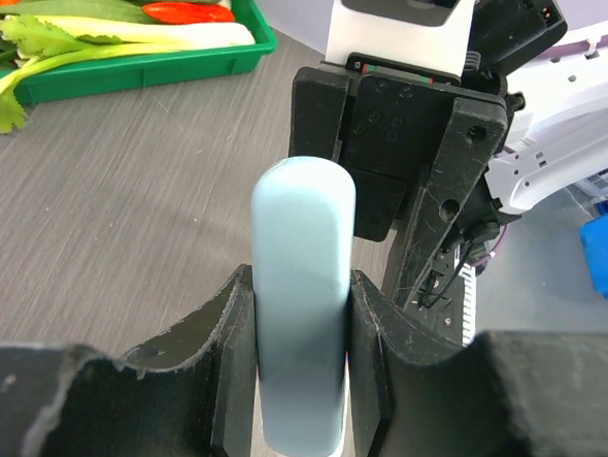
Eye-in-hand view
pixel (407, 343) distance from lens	0.078 meters
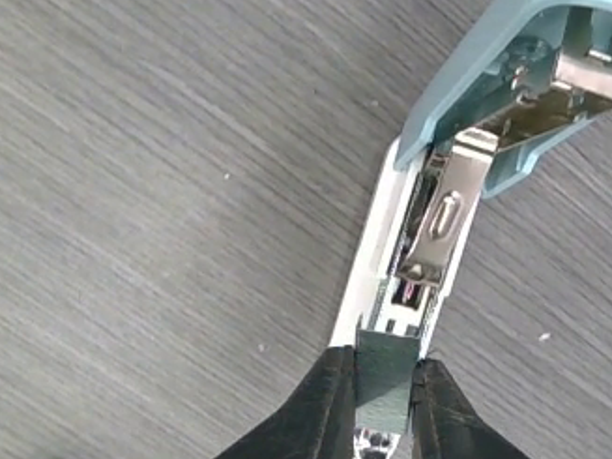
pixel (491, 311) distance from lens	0.230 meters
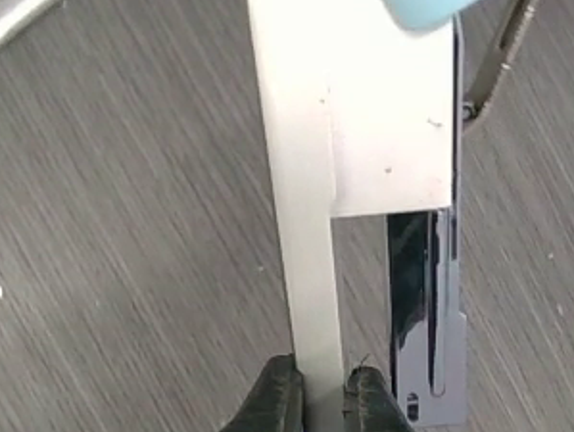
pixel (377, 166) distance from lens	0.114 meters
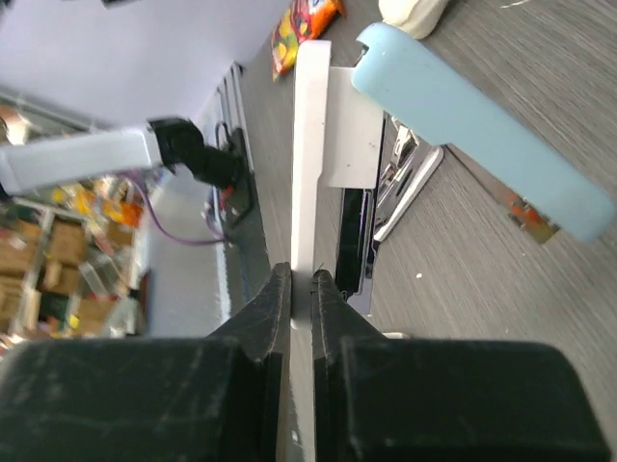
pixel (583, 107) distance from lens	0.252 meters
